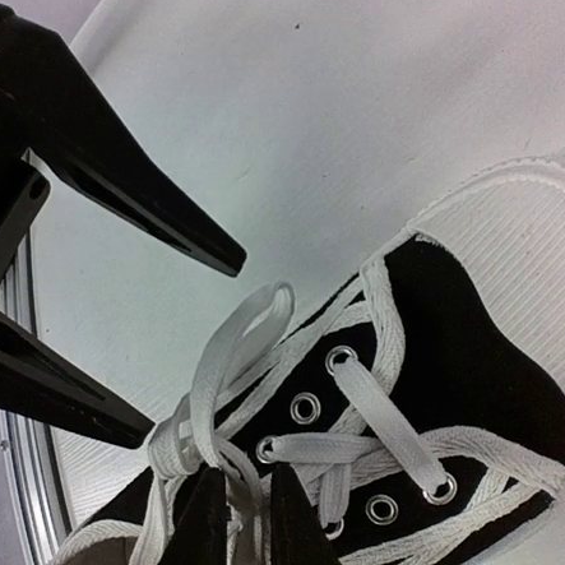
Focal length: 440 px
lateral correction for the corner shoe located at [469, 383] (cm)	right: 5
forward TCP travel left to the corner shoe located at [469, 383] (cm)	1
